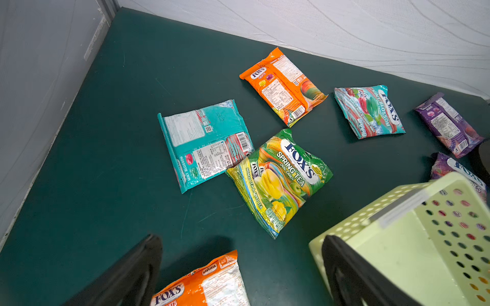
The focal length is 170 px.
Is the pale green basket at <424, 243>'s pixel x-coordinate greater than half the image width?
yes
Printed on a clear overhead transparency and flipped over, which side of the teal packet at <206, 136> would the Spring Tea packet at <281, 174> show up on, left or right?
left
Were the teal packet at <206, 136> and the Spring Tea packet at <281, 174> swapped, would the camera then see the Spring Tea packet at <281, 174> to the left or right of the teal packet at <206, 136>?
left
